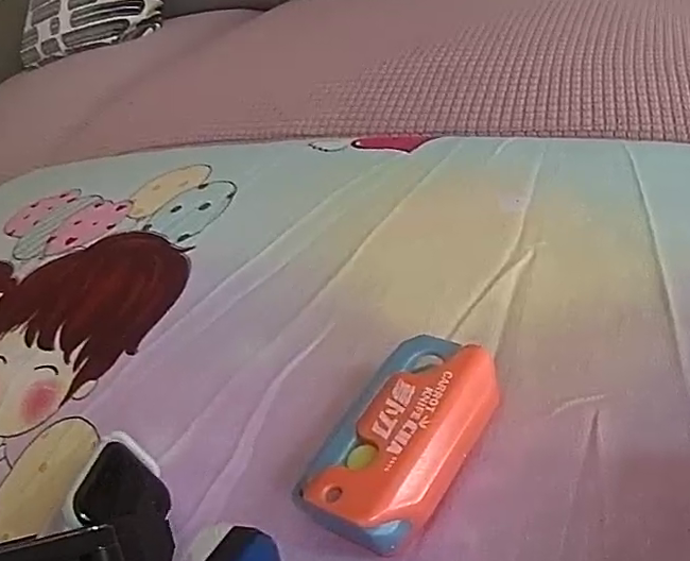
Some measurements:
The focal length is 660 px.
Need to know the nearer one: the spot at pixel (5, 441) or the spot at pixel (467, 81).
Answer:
spot at pixel (5, 441)
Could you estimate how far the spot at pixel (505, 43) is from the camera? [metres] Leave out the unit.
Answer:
0.487
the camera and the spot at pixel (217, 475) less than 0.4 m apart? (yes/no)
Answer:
Yes
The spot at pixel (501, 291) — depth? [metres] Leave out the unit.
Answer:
0.247
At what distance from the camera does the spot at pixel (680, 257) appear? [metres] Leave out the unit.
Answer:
0.231
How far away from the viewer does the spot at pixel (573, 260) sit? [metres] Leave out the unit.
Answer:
0.248
